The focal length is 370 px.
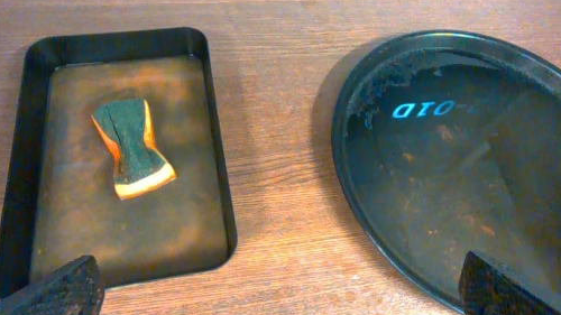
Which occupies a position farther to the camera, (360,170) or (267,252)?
(360,170)

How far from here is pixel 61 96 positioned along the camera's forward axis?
39.1 centimetres

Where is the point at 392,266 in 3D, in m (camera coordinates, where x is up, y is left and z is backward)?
(-0.105, -0.108, -0.353)

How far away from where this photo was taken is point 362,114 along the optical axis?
1.391 feet

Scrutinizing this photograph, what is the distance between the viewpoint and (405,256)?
35.5 centimetres

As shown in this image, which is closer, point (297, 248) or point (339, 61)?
point (297, 248)

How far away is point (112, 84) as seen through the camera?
15.96 inches

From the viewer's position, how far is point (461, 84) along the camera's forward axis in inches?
18.24

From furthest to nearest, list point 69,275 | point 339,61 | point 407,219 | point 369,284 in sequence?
point 339,61 → point 407,219 → point 369,284 → point 69,275

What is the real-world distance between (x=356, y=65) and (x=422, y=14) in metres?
0.156

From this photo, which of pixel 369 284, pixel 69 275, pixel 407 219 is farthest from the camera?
pixel 407 219

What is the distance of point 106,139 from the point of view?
350 millimetres

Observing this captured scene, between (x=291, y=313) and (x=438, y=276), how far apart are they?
0.478 feet

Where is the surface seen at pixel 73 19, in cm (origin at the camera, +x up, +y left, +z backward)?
(17.2, 25.7, -44.6)

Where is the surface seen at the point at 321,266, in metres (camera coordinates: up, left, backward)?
(-0.102, -0.039, -0.345)

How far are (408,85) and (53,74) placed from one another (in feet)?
1.369

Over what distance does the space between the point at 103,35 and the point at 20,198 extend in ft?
0.610

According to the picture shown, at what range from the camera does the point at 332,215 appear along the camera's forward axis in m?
0.368

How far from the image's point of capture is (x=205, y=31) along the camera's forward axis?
18.13 inches

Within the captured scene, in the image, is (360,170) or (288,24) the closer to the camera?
(360,170)

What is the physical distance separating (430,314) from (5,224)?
37.5 cm

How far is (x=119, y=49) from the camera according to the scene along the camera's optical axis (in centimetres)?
41.0

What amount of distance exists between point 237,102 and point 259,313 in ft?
0.731
